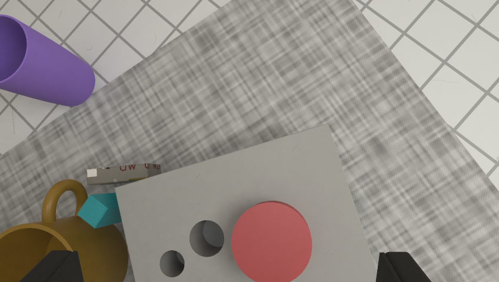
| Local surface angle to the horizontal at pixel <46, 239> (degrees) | 89 |
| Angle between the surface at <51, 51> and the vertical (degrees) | 1 |
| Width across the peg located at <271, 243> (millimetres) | 50 |
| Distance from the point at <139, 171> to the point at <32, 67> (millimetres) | 115 |
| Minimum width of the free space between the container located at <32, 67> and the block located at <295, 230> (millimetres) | 114 |
